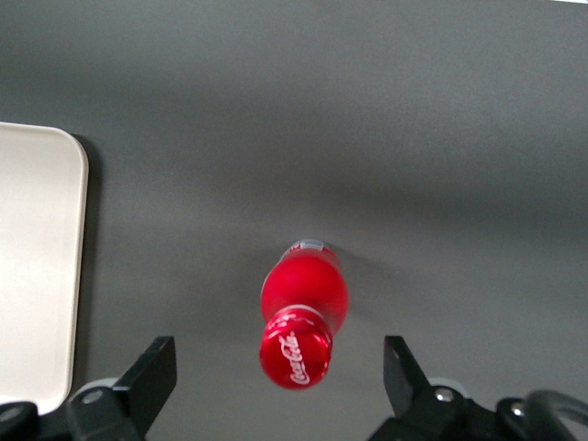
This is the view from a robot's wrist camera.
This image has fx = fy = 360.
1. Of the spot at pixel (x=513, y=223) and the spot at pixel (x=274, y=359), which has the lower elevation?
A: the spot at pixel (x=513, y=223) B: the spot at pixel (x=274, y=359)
A
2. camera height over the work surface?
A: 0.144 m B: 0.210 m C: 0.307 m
C
